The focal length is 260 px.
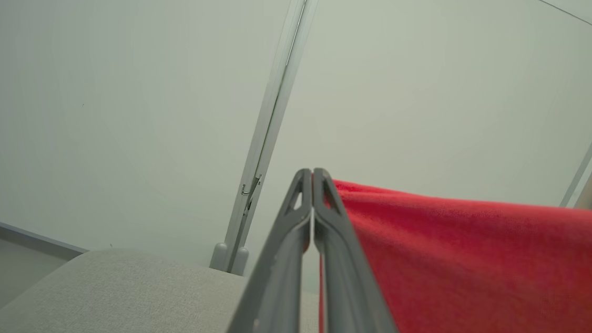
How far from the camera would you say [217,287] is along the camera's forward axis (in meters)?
0.458

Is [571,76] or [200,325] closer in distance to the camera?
[200,325]

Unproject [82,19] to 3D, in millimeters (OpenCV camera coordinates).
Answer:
(-554, -384, 643)

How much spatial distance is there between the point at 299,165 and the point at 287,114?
147 millimetres

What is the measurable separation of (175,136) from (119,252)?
1.137 feet

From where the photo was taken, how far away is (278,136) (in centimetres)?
72.0

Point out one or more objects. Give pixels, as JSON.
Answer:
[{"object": "red cloth", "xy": [492, 276]}]

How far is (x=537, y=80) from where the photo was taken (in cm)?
66.2

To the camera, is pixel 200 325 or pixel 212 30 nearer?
pixel 200 325

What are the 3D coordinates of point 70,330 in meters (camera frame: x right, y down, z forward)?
(-0.288, 0.209, 0.316)

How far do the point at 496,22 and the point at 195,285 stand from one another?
932 millimetres

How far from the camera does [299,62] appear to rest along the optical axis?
0.667 meters

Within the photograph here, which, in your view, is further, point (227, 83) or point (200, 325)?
point (227, 83)

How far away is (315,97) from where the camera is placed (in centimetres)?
69.1

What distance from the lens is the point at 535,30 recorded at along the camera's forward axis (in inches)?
24.83

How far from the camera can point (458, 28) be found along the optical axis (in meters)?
0.637

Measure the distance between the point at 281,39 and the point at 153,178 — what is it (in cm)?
53.4

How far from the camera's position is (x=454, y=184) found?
0.742 metres
